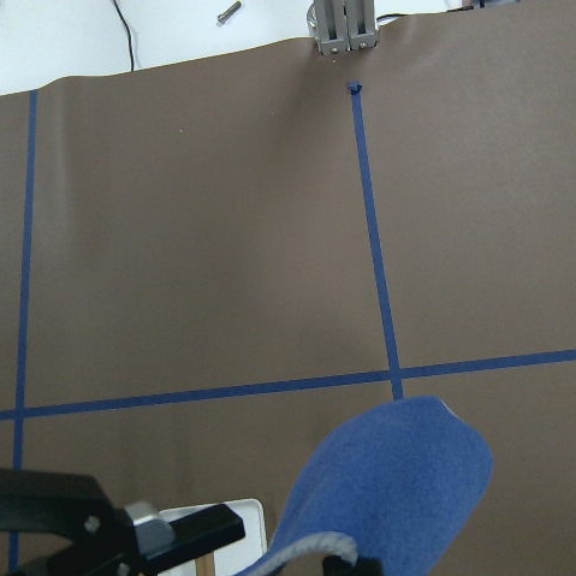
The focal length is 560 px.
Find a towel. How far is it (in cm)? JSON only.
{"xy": [389, 490], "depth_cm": 21.7}
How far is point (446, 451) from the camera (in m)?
0.245
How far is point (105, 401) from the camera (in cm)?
58.7
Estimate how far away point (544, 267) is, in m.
0.552
